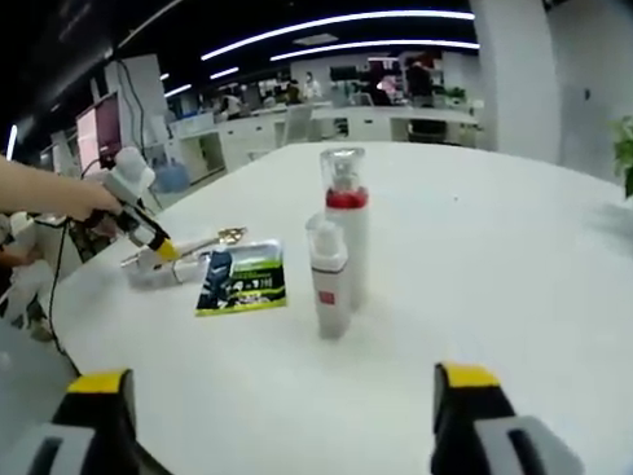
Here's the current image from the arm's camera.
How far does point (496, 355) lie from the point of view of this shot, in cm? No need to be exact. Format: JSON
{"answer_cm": 20}

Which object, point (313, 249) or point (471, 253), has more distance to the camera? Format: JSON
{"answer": "point (471, 253)"}

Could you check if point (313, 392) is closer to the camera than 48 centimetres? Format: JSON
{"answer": true}

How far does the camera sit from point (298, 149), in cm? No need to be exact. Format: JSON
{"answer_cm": 108}

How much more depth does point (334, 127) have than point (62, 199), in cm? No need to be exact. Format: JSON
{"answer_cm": 358}

